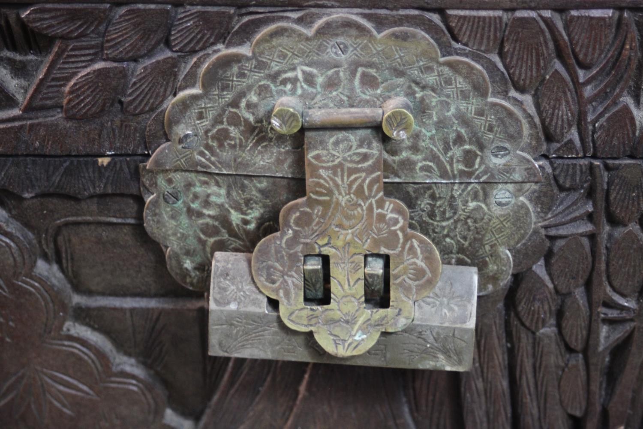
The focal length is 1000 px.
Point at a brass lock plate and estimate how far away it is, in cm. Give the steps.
Pixel: (273, 167)
Opposite edges: (141, 170), (524, 154)
Size in the image = sqrt((524 - 141)^2 + (170 - 154)^2) = 383 px
Real size: about 11.7 cm
Depth = focal length * real size / size in the image = 1000 * 11.7 / 383 = 30.5 cm
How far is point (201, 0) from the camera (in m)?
0.294
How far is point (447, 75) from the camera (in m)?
0.295
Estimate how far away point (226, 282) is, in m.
0.310
